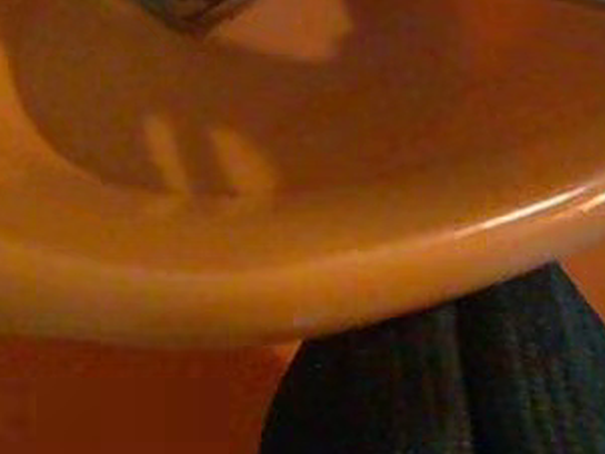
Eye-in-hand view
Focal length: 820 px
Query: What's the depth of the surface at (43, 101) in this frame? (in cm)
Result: 13.5
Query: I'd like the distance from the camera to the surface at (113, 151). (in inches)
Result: 5.3
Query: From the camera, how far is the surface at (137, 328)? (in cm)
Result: 6.1
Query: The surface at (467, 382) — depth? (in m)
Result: 0.065
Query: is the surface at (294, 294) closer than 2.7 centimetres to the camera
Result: no
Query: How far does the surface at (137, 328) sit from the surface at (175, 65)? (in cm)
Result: 9.5
